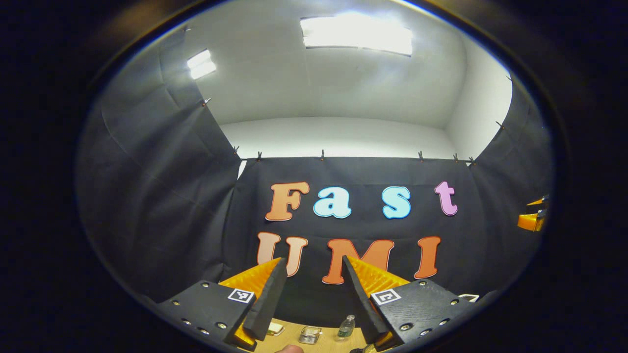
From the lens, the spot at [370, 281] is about 79 millimetres away.
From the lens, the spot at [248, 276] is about 85 millimetres away.
